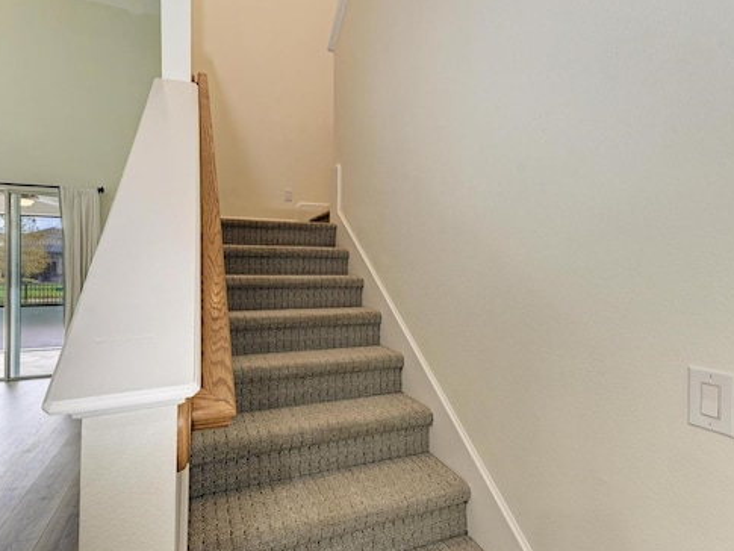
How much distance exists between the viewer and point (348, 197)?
2535 mm

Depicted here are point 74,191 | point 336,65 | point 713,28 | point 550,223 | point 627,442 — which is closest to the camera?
point 713,28

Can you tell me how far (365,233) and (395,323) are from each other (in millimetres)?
602

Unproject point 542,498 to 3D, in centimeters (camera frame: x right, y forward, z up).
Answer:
(47, 117, -61)

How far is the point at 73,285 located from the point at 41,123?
1815mm

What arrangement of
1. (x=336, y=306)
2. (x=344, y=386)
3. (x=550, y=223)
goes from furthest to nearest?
(x=336, y=306), (x=344, y=386), (x=550, y=223)

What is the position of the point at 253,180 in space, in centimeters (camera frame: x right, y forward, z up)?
(-102, 370, 84)

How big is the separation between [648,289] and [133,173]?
1182 mm

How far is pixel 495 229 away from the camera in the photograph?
1335 mm

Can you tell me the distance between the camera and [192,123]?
1260mm

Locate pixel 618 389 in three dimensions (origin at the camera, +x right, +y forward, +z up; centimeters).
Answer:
(56, 97, -26)

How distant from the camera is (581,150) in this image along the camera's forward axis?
1055 millimetres

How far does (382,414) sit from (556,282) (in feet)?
2.66

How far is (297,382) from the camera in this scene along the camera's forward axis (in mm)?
1667

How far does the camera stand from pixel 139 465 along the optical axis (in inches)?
22.4

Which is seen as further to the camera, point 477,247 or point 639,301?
point 477,247

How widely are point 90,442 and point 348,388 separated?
1.28 meters

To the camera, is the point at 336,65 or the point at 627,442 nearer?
the point at 627,442

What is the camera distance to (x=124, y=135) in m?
4.78

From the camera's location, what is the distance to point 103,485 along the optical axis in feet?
1.81

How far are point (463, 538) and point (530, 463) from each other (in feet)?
1.38

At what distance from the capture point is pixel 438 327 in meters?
1.63

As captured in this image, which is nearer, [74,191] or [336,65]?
[336,65]
